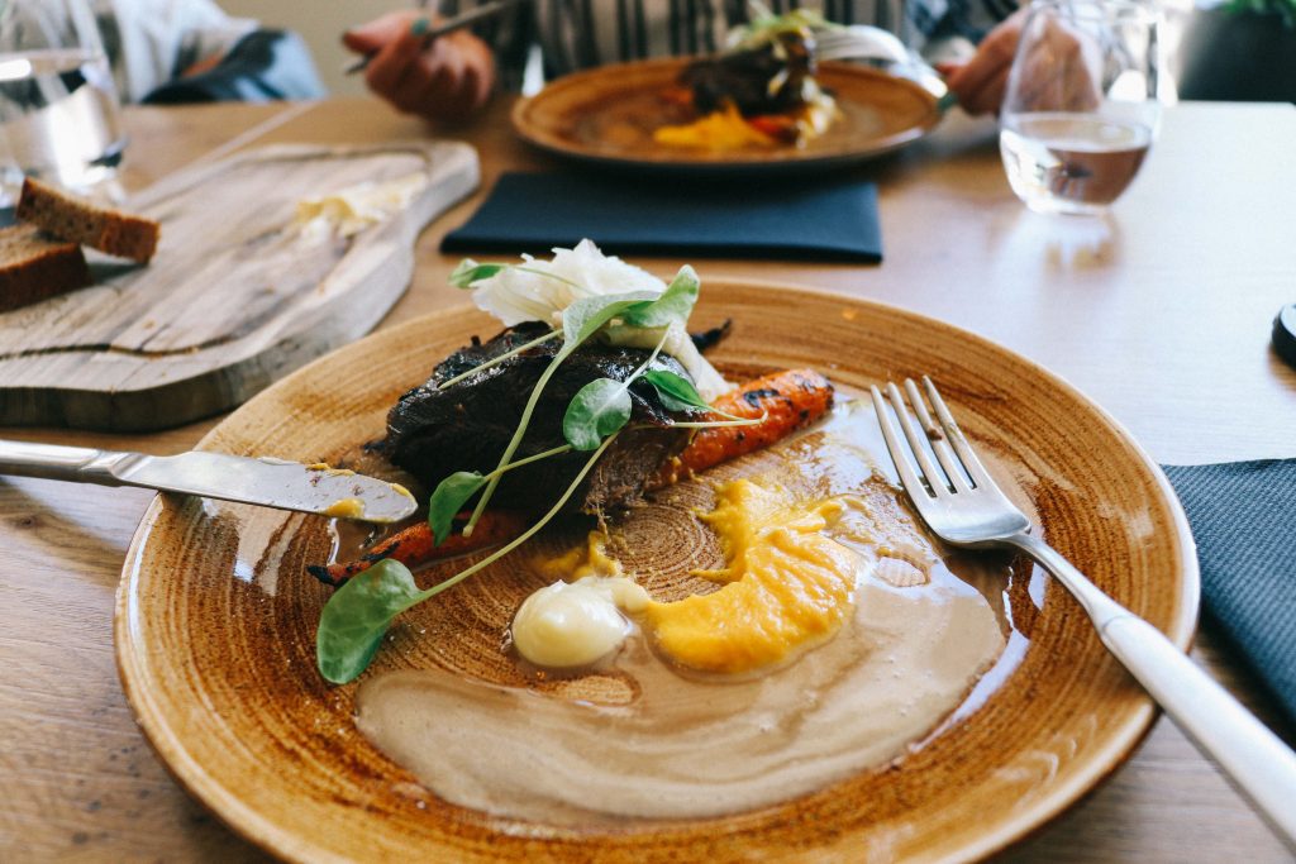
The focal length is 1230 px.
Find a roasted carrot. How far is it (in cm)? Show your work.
Position in the image: (700, 454)
Edges: (327, 583), (828, 388)
Span in the image = √((828 − 327)² + (583 − 388)²) = 538 px
Real span ≈ 16.1 cm
Distance = focal length × real span / span in the image = 1230 × 16.1 / 538 = 36.8 cm
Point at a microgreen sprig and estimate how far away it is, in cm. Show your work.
Position in the image: (581, 430)
Edges: (320, 671), (690, 267)
Span in the image = √((690 − 320)² + (671 − 267)²) = 548 px
Real span ≈ 14.3 cm
Distance = focal length × real span / span in the image = 1230 × 14.3 / 548 = 32.1 cm
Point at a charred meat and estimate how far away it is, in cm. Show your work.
Position in the image: (499, 413)
Edges: (387, 415), (689, 433)
Span in the image = √((689 − 387)² + (433 − 415)²) = 303 px
Real span ≈ 8.5 cm
Distance = focal length × real span / span in the image = 1230 × 8.5 / 303 = 34.5 cm
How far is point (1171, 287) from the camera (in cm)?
45.9
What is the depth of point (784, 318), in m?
0.42
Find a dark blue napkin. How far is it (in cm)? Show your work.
Position in the image: (679, 216)
Edges: (452, 232), (876, 220)
Span in the image = √((876 − 452)² + (232 − 220)²) = 424 px
Real span ≈ 18.6 cm
Distance = focal length × real span / span in the image = 1230 × 18.6 / 424 = 54.0 cm
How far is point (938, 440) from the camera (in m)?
0.35
